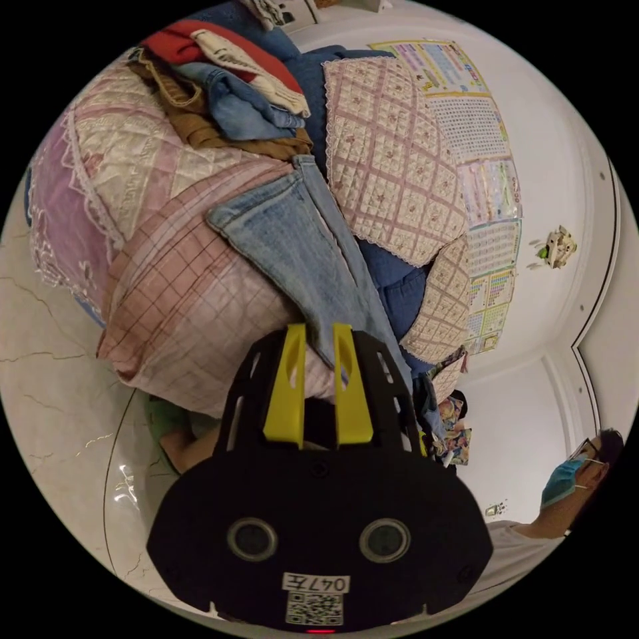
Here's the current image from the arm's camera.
(1) Tell me the distance from the camera to pixel column 330, row 277.
1. 0.38m
2. 0.82m
3. 1.74m
4. 3.71m
Solution: 1
(2) Between pixel column 331, row 245 and pixel column 453, row 208, how much farther out is the latter?
1. 0.26m
2. 0.39m
Solution: 2
(3) I'd like the distance from the camera to pixel column 458, row 361.
1. 2.87m
2. 1.34m
3. 1.96m
Solution: 3
(4) Compute the depth of pixel column 379, row 180 in camera coordinates.
1. 0.39m
2. 0.68m
Solution: 2
(5) Where along the depth axis is pixel column 322, row 398, counting from the camera?
1. 0.33m
2. 0.21m
3. 0.13m
Solution: 1
(6) What is the depth value of pixel column 376, row 174?
1. 0.66m
2. 1.45m
Solution: 1
